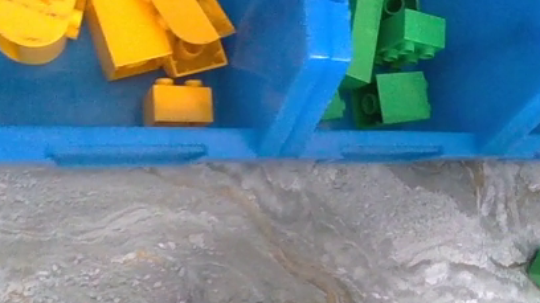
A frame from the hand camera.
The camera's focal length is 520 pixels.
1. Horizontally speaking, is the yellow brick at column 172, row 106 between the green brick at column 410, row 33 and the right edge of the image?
no
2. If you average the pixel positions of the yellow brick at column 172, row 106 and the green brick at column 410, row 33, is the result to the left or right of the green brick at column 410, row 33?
left
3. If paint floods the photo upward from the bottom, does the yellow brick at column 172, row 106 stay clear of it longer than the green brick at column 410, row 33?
no
